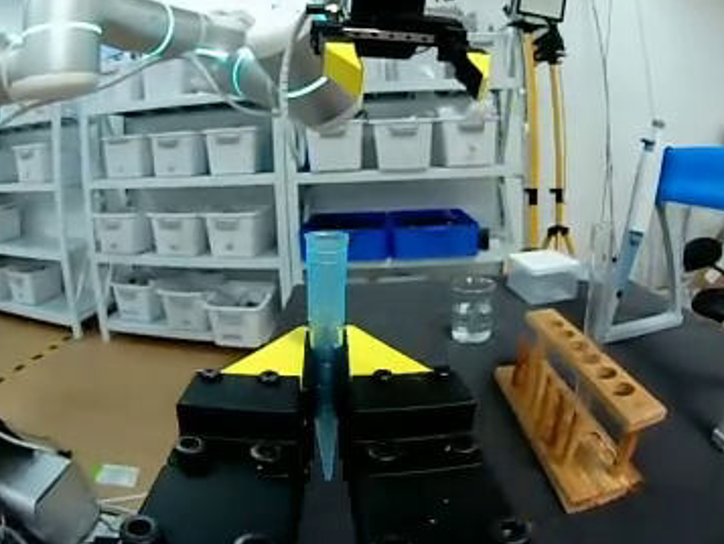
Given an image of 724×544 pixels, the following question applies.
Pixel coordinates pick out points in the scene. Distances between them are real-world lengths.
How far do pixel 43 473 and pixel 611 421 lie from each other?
3.513 feet

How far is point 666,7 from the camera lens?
214.5 centimetres

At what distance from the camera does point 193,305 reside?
2.13m

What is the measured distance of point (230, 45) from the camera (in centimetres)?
70.4

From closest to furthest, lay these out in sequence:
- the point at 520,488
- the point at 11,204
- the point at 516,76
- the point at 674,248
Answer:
the point at 520,488 → the point at 674,248 → the point at 516,76 → the point at 11,204

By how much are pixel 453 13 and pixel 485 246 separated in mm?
1423

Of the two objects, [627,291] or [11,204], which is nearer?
[627,291]

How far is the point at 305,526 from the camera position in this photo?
0.29 m

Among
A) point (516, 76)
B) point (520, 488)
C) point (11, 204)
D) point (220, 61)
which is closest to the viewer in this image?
point (520, 488)

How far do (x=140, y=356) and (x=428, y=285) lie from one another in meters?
1.84

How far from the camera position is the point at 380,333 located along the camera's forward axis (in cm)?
66.7

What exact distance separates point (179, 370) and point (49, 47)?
6.069 ft

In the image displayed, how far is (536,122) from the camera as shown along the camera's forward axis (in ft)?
5.83

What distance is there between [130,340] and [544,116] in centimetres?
284.0

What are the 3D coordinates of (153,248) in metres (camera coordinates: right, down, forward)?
(-1.165, -0.091, 2.205)

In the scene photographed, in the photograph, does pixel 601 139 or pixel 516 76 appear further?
pixel 601 139

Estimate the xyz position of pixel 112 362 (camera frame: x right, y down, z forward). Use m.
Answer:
(-1.295, 0.549, 1.982)

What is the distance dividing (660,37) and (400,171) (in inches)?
92.38

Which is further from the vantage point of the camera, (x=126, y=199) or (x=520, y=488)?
(x=126, y=199)

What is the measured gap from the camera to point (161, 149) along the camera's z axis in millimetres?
2002

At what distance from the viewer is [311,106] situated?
0.51m

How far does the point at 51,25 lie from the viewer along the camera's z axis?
37.5cm

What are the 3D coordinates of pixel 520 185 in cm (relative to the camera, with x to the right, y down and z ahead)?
(94.7, -47.6, 239.2)
